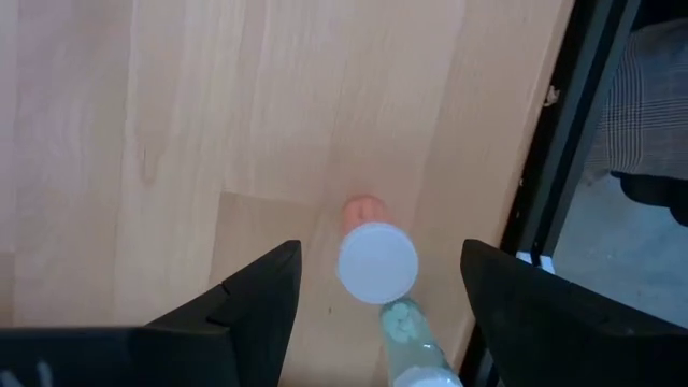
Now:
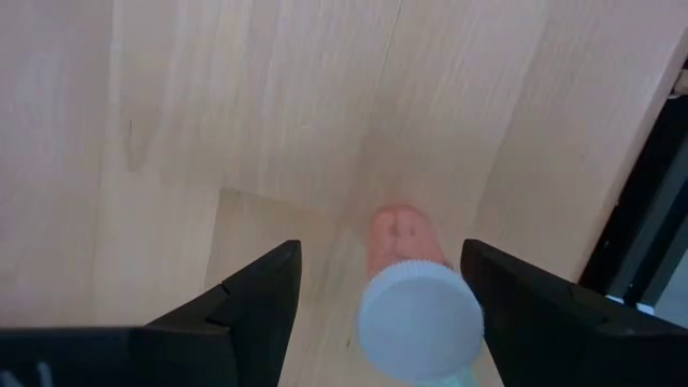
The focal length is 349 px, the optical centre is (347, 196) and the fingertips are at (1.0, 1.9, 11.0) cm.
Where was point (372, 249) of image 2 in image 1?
[344, 229]
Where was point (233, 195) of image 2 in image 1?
[231, 197]
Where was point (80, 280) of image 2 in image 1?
[100, 278]
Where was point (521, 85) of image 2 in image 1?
[442, 98]
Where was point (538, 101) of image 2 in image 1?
[455, 107]
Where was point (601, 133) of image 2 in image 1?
[501, 131]
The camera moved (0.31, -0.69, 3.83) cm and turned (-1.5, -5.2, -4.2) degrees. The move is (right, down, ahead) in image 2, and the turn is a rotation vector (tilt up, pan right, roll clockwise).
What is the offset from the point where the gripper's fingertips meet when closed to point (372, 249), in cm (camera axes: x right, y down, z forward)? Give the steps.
In image 1: (344, 229)
Lens distortion: small
Corrected for the turn = (344, 229) rotated by (1.5, 5.2, 4.2) degrees = (374, 221)
Shift in y = 221 - 249 = -28 px
Pixels from centre = 221 - 196 = 25 px
Depth = (focal length * move down - pixels from centre * move ahead) / shift = (349 * (-0.69) - 25 * 3.83) / (-28) = (-240.81 - 95.75) / (-28) = -336.56 / (-28) = 12.0 cm
Right of the camera = (x - centre x) * depth / focal length = (372 - 347) * 12.0 / 349 = 0.9 cm
Down from the camera = (y - centre y) * depth / focal length = (249 - 196) * 12.0 / 349 = 1.8 cm
From the fingertips = (right, down, depth) - fingertips = (0.9, 1.8, 12.0) - (1.0, 1.9, 11.0) = (-0.1, -0.1, 1.0) cm
Between the fingers? maybe
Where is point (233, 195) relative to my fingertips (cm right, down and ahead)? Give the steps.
In image 1: (231, 197)
Lens distortion: small
Corrected for the turn = (231, 197) rotated by (1.5, 5.2, 4.2) degrees = (266, 181)
Shift in x = 266 - 233 = 33 px
Pixels from centre = 266 - 347 = -81 px
Depth = (focal length * move right - pixels from centre * move ahead) / shift = (349 * 0.31 - (-81) * 3.83) / 33 = (108.19 - (-310.23)) / 33 = 418.42 / 33 = 12.7 cm
Right of the camera = (x - centre x) * depth / focal length = (233 - 347) * 12.7 / 349 = -4.1 cm
Down from the camera = (y - centre y) * depth / focal length = (195 - 196) * 12.7 / 349 = 0.0 cm
From the fingertips = (right, down, depth) - fingertips = (-4.1, 0.0, 12.7) - (1.0, 1.9, 11.0) = (-5.1, -1.9, 1.7) cm
Between the fingers? no
